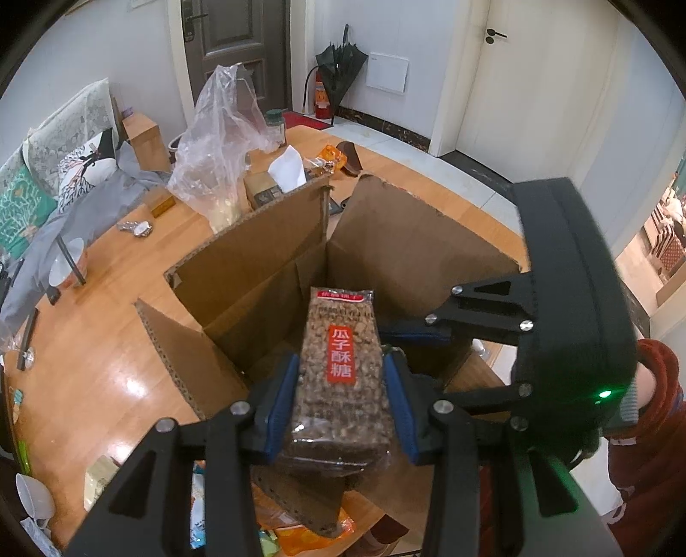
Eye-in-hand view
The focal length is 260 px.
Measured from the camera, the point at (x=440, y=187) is 19.9 inches away.
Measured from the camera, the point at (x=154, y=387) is 10.0 inches away.
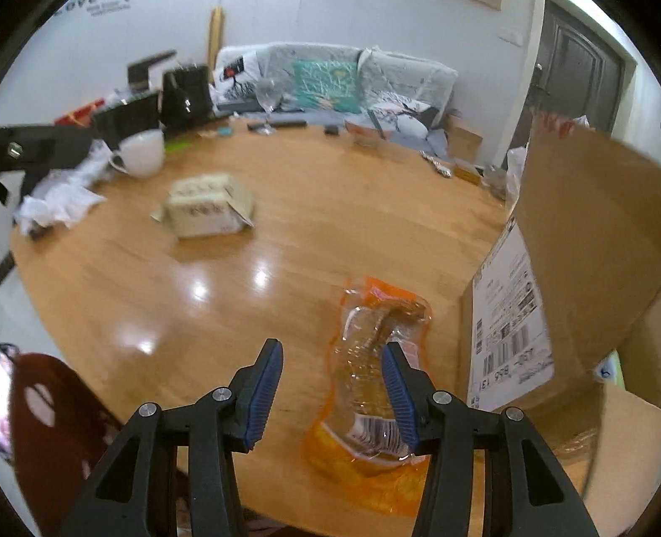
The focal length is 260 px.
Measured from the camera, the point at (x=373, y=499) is 3.8 inches away.
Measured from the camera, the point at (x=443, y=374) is 6.6 inches away.
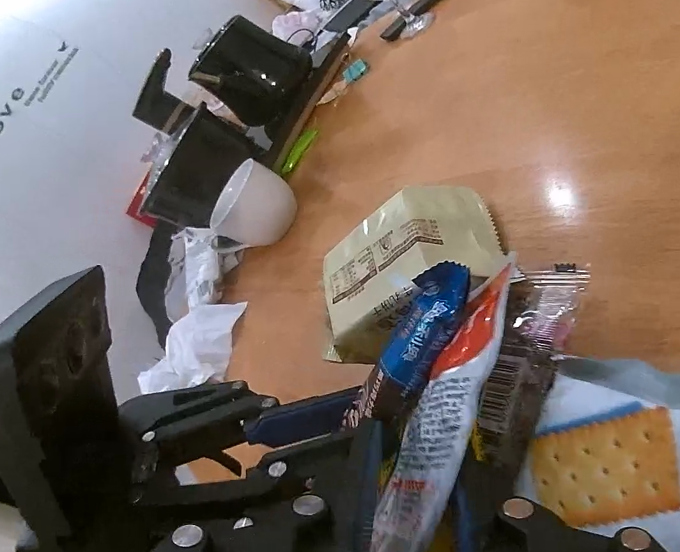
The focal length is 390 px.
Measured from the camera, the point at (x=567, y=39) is 8.3 inches away.
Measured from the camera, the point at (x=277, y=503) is 4.6 inches away.
